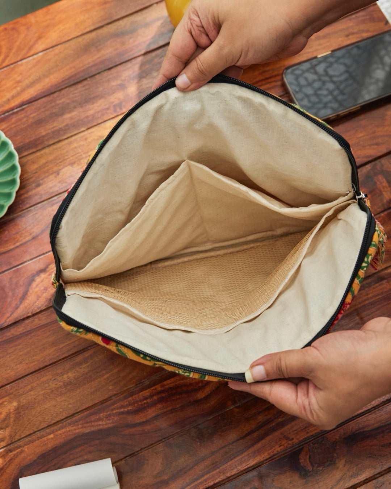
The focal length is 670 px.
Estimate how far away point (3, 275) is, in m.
0.567
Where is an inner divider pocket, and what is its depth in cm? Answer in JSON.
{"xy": [196, 221], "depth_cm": 56.8}
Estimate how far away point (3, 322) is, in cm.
55.3
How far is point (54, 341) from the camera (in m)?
0.545
